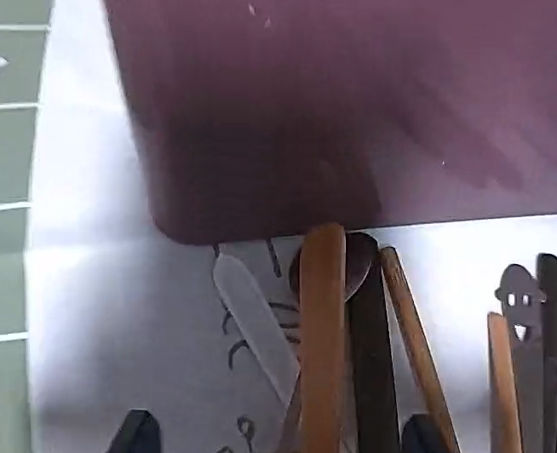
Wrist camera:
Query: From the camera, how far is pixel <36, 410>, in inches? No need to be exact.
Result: about 5 in
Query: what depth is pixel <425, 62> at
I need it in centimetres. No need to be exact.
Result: about 11 cm
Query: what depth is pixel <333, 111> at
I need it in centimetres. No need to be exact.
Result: about 12 cm
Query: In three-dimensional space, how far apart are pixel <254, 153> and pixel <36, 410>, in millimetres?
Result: about 97 mm
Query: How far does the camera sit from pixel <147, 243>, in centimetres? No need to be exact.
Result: about 17 cm
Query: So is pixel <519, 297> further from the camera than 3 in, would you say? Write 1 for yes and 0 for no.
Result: 1
